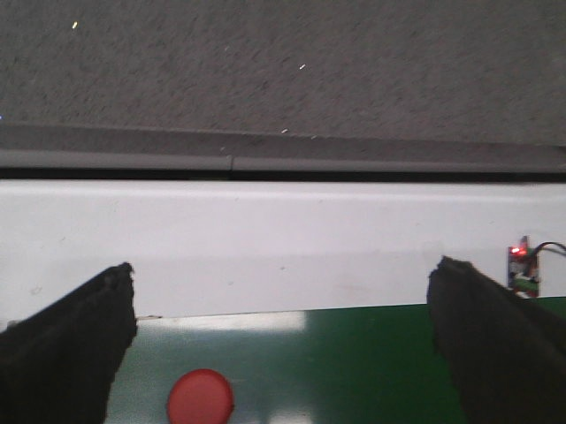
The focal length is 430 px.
range to the spot at pixel (102, 174) (centimeters) = 47.2
measured distance the spot at pixel (389, 45) to the spot at pixel (336, 303) (centimeters) = 29.4
farthest of the spot at pixel (252, 383) and the spot at pixel (336, 303) = spot at pixel (336, 303)
the spot at pixel (546, 166) distance from the spot at pixel (252, 383) (centimeters) = 41.3
the spot at pixel (288, 253) distance from lens (centimeters) = 45.0
depth of the spot at pixel (389, 45) (centimeters) = 49.7
